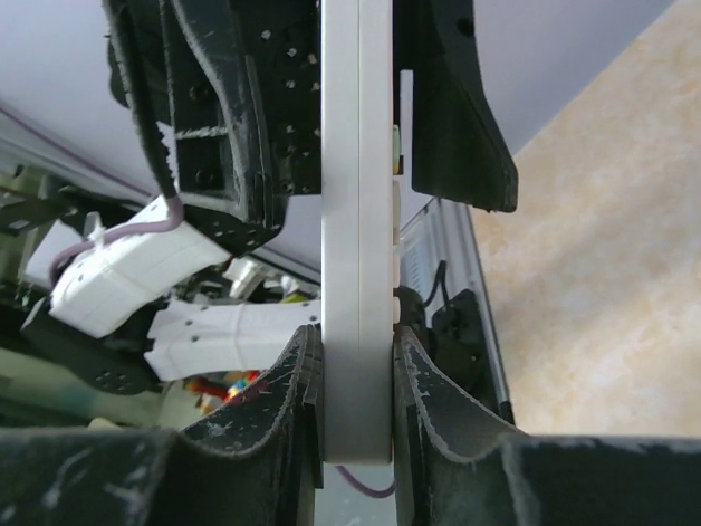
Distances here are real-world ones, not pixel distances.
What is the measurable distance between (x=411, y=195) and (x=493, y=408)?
378mm

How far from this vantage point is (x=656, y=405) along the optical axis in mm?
329

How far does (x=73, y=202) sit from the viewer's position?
71.1cm

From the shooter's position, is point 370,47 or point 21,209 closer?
point 370,47

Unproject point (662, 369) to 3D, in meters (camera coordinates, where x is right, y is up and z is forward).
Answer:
(0.227, -0.077, 0.336)

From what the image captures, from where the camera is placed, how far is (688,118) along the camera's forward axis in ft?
1.309

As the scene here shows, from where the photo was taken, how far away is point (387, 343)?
0.407ft

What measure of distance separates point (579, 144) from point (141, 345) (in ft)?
1.573

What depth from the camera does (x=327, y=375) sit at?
0.329 feet

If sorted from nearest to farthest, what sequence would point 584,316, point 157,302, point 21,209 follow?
point 584,316 → point 157,302 → point 21,209

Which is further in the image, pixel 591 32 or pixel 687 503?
pixel 591 32

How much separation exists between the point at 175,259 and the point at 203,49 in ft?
0.856

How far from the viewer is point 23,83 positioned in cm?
62.2

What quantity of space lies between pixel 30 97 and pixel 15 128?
0.179 ft

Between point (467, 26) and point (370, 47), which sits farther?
point (467, 26)

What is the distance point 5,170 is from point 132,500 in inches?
32.17

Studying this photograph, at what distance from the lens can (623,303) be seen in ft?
1.263

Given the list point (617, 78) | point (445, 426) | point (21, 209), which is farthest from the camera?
point (21, 209)

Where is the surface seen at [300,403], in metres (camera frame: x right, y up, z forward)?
(-0.009, -0.025, 0.086)

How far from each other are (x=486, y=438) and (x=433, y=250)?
617 mm

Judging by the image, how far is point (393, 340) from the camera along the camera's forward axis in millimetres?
126

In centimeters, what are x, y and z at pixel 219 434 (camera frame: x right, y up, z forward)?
(-1.8, -2.4, 6.8)

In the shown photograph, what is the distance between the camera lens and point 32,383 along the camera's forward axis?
13.135 feet
